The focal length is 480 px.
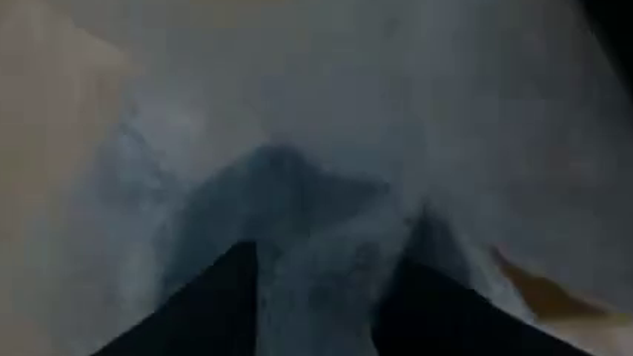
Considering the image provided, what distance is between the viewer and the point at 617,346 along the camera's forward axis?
285 mm

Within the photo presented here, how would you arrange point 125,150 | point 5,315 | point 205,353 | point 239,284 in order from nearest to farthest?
point 205,353 < point 239,284 < point 5,315 < point 125,150

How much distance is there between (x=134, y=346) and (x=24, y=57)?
217mm

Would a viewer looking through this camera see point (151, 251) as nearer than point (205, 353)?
No

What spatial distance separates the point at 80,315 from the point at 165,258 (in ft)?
0.135

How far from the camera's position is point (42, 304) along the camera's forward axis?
0.185 m

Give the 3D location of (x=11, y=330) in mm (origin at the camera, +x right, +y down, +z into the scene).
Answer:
(-121, 61, 178)

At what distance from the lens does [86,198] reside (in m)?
0.207

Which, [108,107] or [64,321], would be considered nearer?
[64,321]

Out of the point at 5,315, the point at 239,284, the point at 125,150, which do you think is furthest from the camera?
the point at 125,150

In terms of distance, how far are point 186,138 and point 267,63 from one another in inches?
2.55

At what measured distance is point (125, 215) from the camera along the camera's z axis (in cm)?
21.0

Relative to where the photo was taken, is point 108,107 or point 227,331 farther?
point 108,107

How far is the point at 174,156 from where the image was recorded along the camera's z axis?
0.225 metres

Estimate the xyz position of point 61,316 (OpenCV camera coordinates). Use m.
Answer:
(-0.105, 0.057, 0.187)

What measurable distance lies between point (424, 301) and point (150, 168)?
0.174 metres

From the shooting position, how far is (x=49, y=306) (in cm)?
18.6

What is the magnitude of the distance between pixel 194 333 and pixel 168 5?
241mm

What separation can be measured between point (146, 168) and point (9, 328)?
0.287ft

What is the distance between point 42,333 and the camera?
0.182 metres

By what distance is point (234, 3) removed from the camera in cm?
27.8

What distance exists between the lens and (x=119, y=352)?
57mm

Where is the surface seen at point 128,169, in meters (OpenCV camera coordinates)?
(-0.089, -0.004, 0.218)
